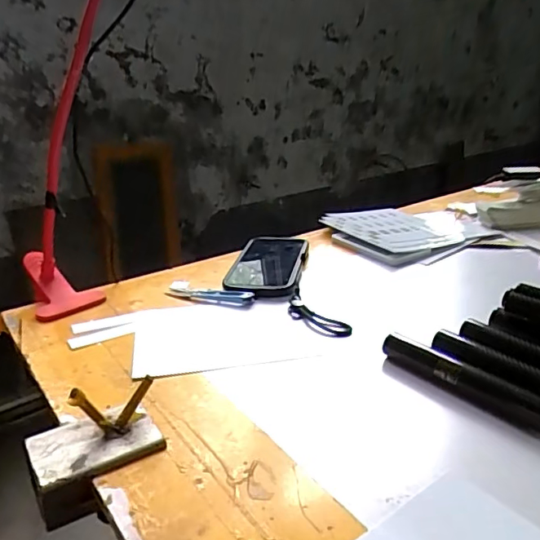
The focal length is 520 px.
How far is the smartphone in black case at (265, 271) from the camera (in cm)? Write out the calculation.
Edges: (230, 267), (304, 267)
True size ≈ 9.3 cm
Size in pixels = 304 − 230 = 74 px
Depth = focal length × true size / size in pixels = 520 × 9.3 / 74 = 65.4 cm
